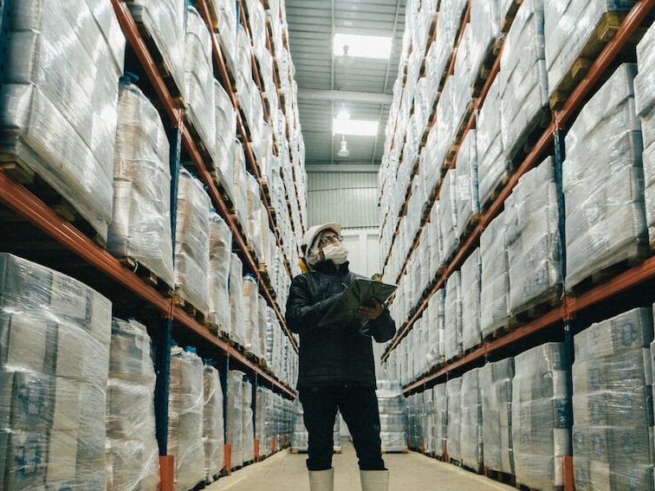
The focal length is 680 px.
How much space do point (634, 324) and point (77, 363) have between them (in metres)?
2.56

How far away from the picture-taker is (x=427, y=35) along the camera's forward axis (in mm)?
8676

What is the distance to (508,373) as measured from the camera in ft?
17.5

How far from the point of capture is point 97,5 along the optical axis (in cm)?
308

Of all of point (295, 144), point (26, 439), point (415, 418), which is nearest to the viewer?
point (26, 439)

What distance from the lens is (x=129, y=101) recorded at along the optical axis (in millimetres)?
3687

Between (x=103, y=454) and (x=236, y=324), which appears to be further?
(x=236, y=324)

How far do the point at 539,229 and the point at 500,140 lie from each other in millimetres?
1227

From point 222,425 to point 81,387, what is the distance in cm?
325

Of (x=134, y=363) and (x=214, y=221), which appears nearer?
(x=134, y=363)

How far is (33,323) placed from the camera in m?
2.44

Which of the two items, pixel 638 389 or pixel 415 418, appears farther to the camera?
pixel 415 418

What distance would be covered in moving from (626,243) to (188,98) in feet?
10.1

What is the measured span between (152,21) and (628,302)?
3663 mm

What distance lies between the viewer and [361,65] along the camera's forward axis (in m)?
15.3

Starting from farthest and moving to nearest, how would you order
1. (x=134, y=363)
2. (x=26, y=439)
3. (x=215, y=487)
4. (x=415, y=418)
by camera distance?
(x=415, y=418) → (x=215, y=487) → (x=134, y=363) → (x=26, y=439)

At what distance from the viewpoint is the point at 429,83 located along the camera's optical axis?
880 cm

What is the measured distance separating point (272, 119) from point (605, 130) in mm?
6800

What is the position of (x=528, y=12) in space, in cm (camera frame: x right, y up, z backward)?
(140, 162, -467)

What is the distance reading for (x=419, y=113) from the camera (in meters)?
9.69

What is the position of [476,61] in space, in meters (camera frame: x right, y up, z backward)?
(1.33, 1.63, -5.98)

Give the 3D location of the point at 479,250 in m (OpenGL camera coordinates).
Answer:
(1.43, -0.05, -6.33)

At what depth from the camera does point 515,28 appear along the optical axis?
5.01 meters
